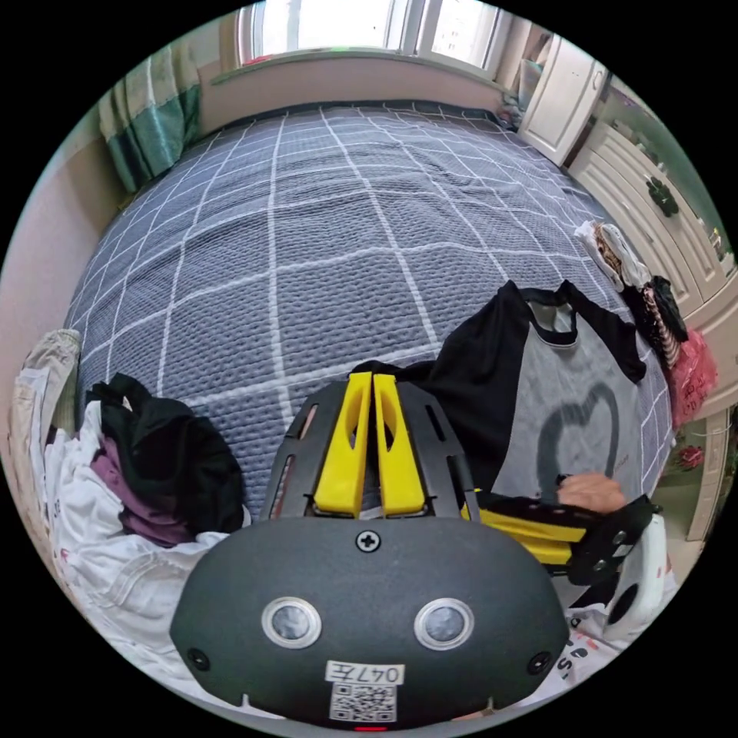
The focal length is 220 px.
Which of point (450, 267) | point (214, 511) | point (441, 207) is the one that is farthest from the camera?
point (441, 207)

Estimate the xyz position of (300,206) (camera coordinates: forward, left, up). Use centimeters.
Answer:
(31.9, 13.4, 31.7)

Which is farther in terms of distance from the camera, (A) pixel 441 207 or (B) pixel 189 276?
(A) pixel 441 207

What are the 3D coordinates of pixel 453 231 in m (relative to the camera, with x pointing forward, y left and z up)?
(0.337, -0.154, 0.270)

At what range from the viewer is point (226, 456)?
0.626 ft

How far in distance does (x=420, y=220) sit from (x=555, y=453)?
1.500 ft

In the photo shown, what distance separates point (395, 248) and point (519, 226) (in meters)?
0.37

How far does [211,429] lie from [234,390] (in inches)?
2.16

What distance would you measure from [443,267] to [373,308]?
142mm

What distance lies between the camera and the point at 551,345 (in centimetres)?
29.7

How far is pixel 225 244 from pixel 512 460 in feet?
1.86

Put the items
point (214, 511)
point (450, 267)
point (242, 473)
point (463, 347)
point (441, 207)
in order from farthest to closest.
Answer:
point (441, 207), point (450, 267), point (463, 347), point (242, 473), point (214, 511)

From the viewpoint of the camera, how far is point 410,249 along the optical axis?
0.31 metres

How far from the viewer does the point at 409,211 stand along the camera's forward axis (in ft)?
1.10

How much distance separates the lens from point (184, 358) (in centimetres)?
23.0

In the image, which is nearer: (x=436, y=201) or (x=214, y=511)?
(x=214, y=511)

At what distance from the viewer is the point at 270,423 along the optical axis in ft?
0.72

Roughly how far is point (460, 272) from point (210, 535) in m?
0.47

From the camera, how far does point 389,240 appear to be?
1.010 feet

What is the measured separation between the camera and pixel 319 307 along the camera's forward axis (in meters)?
0.27

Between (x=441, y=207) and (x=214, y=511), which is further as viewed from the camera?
(x=441, y=207)

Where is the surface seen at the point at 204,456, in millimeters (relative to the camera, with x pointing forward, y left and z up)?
(176, 175, -85)

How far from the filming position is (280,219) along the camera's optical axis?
30.6 cm
